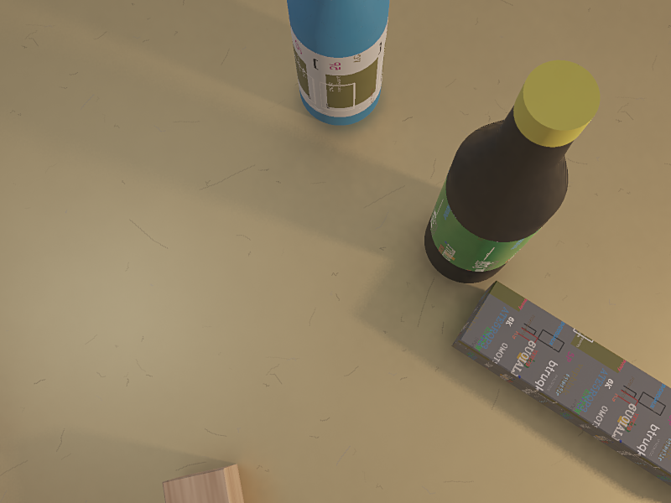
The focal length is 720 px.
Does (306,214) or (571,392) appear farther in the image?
(306,214)

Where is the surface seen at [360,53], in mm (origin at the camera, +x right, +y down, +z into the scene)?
(15, -119, 433)

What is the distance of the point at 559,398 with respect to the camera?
446mm

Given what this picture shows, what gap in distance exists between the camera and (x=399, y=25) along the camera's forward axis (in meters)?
0.549

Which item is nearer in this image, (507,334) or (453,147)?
(507,334)

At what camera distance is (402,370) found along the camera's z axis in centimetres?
48.8

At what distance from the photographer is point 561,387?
1.470 feet

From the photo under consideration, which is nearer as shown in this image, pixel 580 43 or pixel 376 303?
pixel 376 303

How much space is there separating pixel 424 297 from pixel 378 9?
7.62 inches

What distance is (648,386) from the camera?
44.7 cm

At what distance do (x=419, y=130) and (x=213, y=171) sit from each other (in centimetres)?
15.3

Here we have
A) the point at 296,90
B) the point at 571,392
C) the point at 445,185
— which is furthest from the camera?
the point at 296,90

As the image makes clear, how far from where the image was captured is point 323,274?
50.4cm

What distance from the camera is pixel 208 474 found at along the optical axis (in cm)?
42.4

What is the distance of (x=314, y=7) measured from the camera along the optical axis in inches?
15.90

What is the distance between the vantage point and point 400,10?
0.552 meters

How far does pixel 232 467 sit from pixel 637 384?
0.257 metres

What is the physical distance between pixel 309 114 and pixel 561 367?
0.249 metres

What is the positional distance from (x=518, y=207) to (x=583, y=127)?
0.072 metres

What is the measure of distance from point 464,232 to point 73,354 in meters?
0.279

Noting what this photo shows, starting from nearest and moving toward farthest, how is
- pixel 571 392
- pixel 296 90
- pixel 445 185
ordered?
pixel 445 185, pixel 571 392, pixel 296 90

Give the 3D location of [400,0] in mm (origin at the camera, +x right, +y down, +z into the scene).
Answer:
(50, -192, 554)

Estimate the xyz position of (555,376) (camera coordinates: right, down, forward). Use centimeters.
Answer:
(13.7, 7.8, 45.0)
